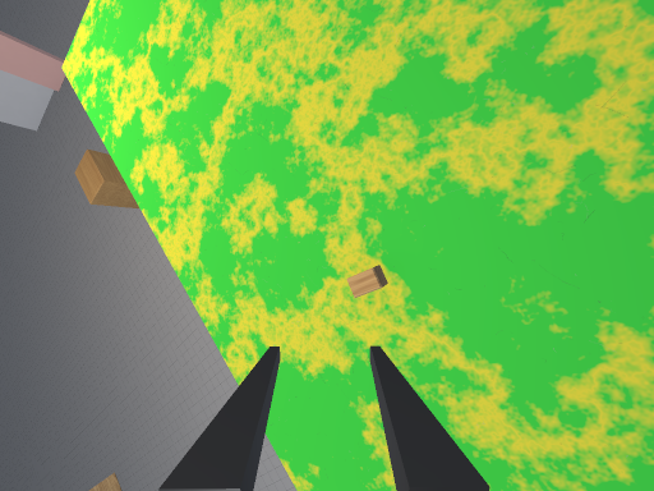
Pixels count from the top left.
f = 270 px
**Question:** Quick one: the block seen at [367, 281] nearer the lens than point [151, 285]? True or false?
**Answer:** True

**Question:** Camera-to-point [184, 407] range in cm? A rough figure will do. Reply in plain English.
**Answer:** From the lens, point [184, 407] is about 139 cm away.

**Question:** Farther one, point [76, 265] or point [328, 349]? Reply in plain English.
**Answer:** Of the two, point [76, 265] and point [328, 349], the farther is point [76, 265].

